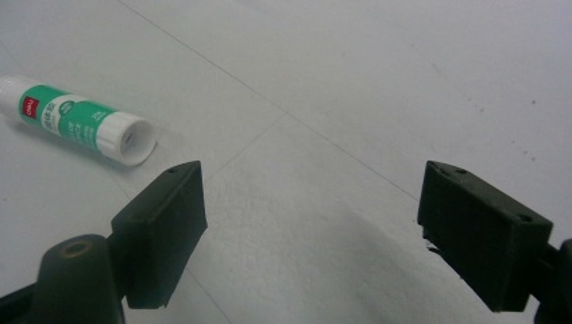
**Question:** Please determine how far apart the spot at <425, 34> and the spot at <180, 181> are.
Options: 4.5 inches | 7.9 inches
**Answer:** 7.9 inches

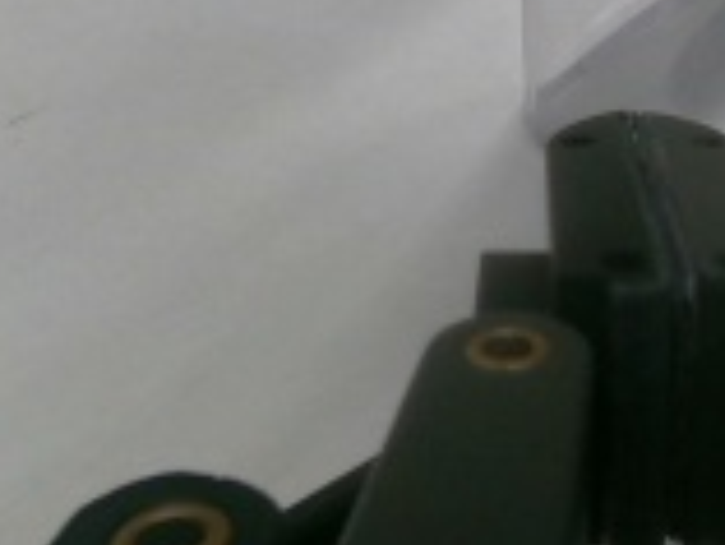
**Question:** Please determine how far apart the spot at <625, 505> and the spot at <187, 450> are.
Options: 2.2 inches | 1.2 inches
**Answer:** 2.2 inches

